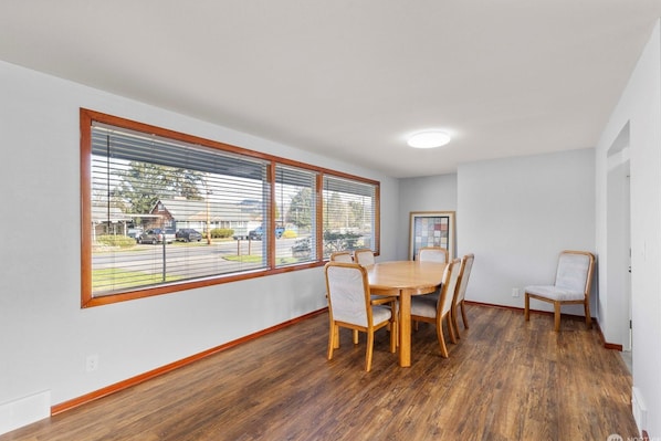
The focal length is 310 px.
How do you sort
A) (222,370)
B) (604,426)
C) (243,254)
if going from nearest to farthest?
(604,426) < (222,370) < (243,254)

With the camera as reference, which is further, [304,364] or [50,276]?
[304,364]

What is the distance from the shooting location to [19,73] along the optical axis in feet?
6.67

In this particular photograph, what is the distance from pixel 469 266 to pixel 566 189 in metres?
1.99

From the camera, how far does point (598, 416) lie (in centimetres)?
200

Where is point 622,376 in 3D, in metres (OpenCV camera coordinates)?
(2.42, 1.29, 2.51)

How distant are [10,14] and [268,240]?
266 cm

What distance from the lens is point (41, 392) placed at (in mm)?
2064

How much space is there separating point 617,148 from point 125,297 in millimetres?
4542

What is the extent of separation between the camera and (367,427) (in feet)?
6.38

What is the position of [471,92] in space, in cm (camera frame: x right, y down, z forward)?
(107, -97, 235)

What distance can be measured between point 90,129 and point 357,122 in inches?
86.6

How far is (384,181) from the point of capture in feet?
20.1

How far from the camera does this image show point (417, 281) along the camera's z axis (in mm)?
3053

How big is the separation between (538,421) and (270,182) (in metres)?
3.28

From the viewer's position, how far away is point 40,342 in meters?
2.08

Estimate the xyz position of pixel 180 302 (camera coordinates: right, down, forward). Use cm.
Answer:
(-136, 74, 283)

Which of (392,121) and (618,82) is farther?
(392,121)

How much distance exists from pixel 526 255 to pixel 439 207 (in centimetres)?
194

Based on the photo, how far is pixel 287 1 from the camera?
141 centimetres

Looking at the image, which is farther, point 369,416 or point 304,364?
point 304,364

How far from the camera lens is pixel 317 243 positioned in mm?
4564

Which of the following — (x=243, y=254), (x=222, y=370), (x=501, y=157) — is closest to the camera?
(x=222, y=370)
